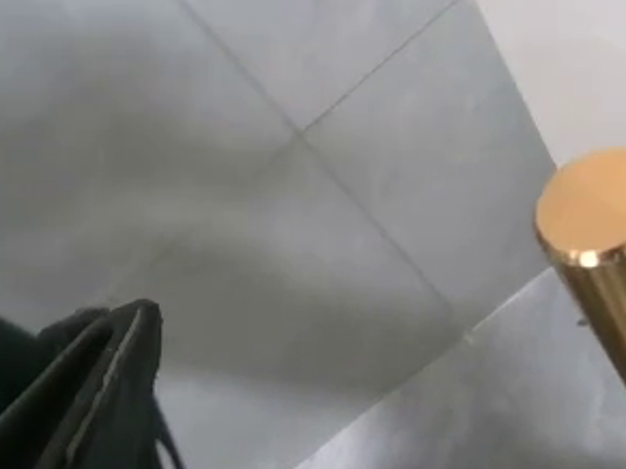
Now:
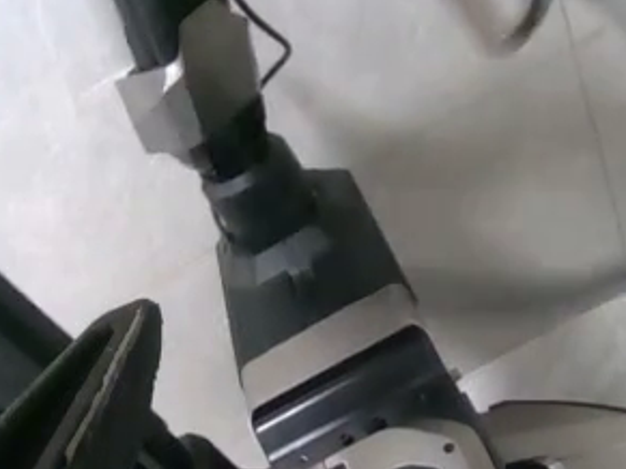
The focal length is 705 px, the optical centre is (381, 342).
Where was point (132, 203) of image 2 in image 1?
out of view
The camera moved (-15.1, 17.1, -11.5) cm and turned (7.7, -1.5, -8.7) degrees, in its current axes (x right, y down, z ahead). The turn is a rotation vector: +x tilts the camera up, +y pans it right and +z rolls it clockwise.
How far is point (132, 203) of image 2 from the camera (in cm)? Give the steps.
Match in image 1: out of view, so can't triangulate
Estimated depth ≈ 70.3 cm
